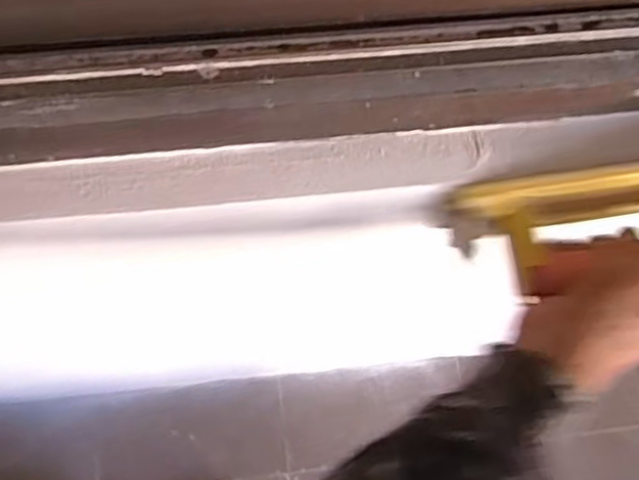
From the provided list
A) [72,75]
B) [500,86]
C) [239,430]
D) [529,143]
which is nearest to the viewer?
[72,75]

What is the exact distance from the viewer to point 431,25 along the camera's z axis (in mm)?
355

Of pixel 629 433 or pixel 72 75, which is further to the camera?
pixel 629 433

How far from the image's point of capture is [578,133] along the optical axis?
0.42 metres

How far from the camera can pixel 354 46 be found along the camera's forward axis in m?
0.35

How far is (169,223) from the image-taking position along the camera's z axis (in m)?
0.40

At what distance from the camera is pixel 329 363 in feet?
4.20

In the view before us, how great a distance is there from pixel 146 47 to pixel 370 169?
0.13 metres

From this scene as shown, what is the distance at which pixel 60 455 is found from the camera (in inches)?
49.00

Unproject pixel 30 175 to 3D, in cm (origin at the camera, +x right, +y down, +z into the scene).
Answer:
(-15.1, -3.4, 38.5)

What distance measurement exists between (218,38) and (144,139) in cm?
7.0

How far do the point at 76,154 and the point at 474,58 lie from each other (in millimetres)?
208

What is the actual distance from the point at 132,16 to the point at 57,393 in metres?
1.06

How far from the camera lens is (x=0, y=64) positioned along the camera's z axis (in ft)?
1.09

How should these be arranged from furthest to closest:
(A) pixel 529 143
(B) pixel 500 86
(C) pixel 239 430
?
(C) pixel 239 430
(A) pixel 529 143
(B) pixel 500 86

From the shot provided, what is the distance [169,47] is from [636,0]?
9.01 inches

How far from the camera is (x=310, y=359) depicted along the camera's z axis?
128.1cm

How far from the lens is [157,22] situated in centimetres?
33.2

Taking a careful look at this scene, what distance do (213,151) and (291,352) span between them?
0.93 m

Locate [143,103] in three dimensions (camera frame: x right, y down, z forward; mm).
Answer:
(-84, -65, 353)

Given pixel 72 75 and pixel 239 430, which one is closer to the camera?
pixel 72 75

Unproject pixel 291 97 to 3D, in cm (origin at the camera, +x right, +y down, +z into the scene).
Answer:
(-1.4, -7.0, 36.2)

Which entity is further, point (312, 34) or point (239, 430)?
point (239, 430)
